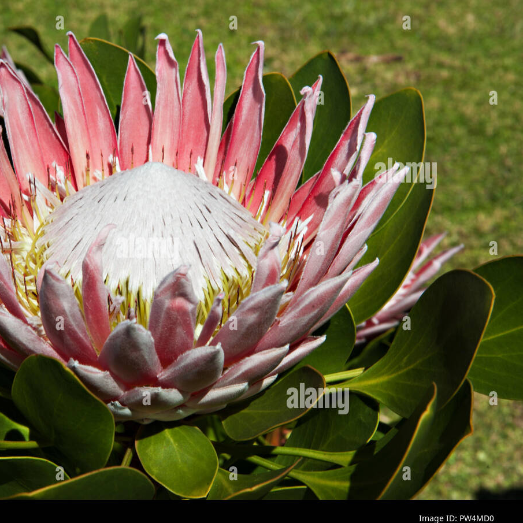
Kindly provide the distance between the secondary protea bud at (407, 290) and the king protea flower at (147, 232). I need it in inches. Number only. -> 9.5
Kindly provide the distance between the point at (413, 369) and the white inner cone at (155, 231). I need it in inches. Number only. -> 4.1
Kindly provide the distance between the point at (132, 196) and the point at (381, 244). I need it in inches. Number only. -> 3.9
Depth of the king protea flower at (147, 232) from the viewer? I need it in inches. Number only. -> 15.9
